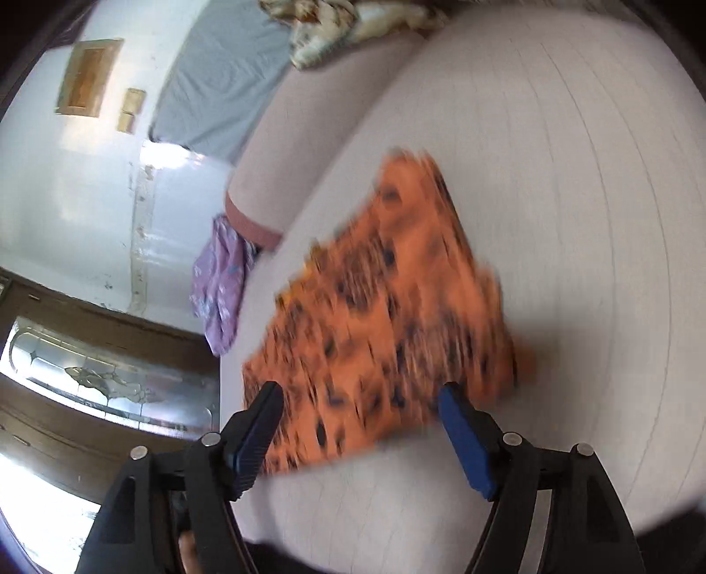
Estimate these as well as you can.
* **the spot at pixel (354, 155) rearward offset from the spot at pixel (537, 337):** 31.7 centimeters
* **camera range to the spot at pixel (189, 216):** 87.9 centimeters
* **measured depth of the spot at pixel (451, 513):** 13.7 centimeters
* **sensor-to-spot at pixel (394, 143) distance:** 33.6 centimeters
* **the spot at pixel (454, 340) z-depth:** 15.7 centimeters
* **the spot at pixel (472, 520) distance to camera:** 12.2 centimeters
